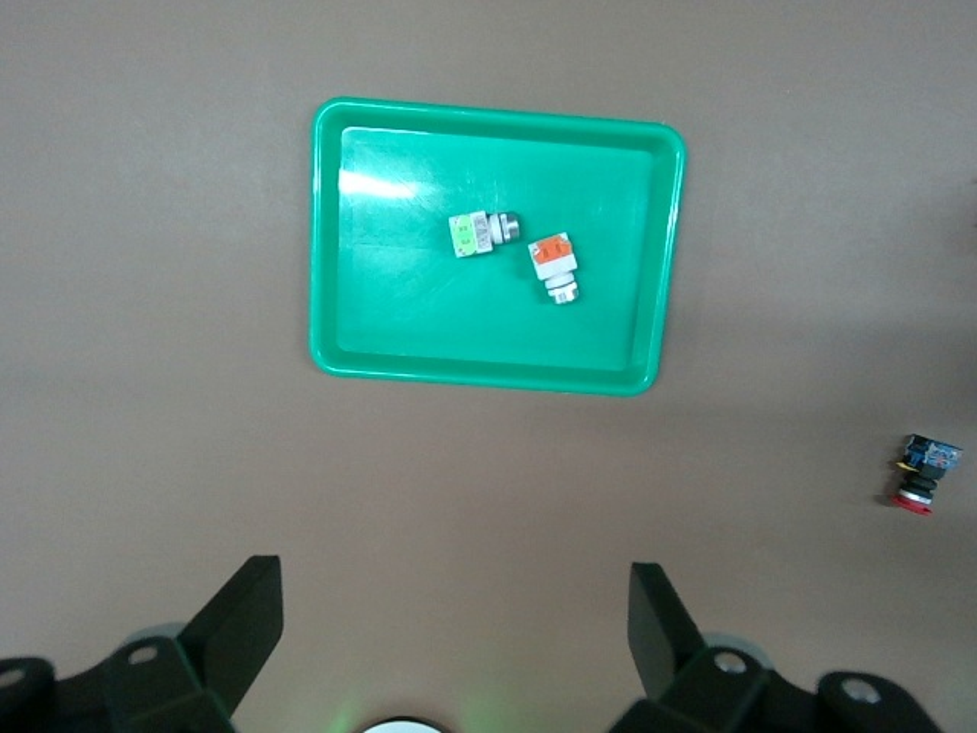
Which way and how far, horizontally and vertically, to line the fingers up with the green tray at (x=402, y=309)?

left 8.0 cm / up 8.8 cm

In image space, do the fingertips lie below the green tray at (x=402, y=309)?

yes

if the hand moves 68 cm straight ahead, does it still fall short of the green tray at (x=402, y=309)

no

